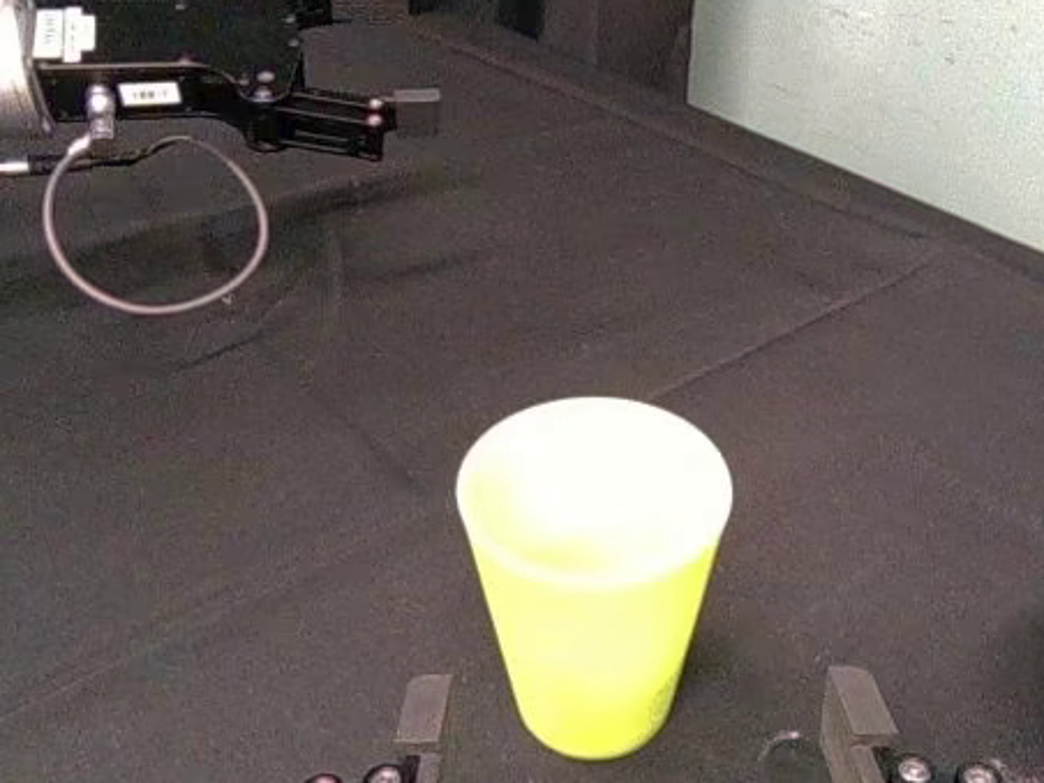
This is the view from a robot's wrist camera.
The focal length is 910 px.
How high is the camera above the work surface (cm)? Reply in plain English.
The camera is at 22.7 cm.
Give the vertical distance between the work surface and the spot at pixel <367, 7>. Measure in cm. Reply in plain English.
Its height is 11.9 cm.
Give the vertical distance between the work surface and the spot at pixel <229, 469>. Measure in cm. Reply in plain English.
Its height is 0.0 cm.
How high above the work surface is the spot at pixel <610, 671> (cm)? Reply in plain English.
Its height is 4.9 cm.
